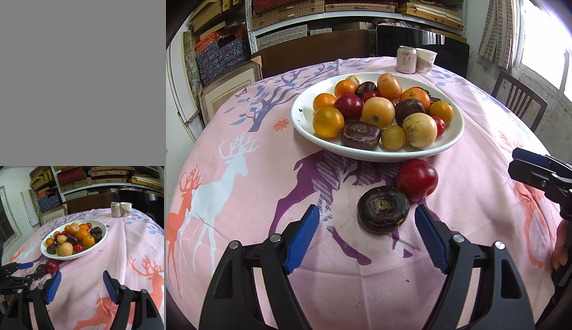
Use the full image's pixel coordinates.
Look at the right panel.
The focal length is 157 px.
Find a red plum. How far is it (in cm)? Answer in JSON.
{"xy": [417, 179], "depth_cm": 12.7}
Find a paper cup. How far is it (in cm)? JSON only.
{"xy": [426, 60], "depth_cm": 38.7}
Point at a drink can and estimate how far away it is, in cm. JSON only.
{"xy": [405, 59], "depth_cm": 38.6}
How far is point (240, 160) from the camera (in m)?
0.174
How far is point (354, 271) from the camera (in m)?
0.103
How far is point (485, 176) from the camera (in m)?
0.163
